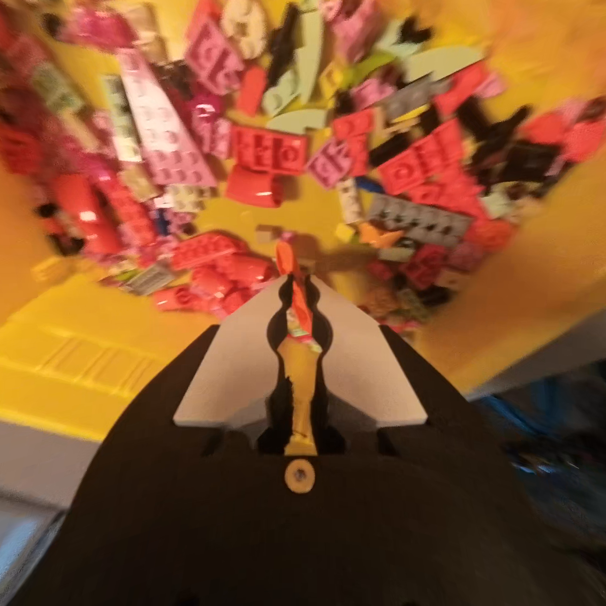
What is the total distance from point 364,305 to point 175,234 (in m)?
0.130

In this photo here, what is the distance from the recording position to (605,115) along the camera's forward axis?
0.091m

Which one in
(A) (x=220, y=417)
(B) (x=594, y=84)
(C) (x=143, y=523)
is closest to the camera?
(C) (x=143, y=523)

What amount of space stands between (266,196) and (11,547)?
2.753 meters

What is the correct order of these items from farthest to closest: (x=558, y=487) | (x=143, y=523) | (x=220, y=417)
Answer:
(x=558, y=487) > (x=220, y=417) > (x=143, y=523)

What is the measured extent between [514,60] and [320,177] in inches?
3.03

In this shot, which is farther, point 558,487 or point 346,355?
point 558,487

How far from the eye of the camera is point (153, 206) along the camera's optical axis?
14.5 centimetres

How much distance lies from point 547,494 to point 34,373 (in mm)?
2813

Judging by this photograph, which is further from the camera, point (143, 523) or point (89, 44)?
point (89, 44)

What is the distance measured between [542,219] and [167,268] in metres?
0.206

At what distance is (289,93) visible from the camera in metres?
0.101

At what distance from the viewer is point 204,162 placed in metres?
0.120

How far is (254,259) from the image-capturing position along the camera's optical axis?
0.155m

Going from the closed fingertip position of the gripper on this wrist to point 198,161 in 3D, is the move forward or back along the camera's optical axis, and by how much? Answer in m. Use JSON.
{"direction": "back", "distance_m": 0.032}

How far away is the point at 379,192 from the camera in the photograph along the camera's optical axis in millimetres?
123

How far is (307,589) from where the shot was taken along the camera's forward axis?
0.124ft

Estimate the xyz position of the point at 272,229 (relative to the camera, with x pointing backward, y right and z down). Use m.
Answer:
(-0.139, -0.017, -0.040)

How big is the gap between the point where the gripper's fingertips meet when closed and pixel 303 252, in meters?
0.016

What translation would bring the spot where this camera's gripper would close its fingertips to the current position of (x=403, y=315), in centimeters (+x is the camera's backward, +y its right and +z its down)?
(-2.2, 6.8, 2.3)

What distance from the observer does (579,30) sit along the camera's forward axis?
0.249 feet

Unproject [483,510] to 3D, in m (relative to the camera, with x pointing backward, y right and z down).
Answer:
(-0.048, 0.034, 0.039)

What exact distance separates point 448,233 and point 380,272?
41 millimetres

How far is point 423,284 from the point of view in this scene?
0.154 meters

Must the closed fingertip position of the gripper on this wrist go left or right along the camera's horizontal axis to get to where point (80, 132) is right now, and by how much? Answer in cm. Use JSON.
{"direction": "left", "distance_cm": 10.4}

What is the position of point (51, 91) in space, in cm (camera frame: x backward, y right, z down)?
(-11.3, -11.2, -9.5)
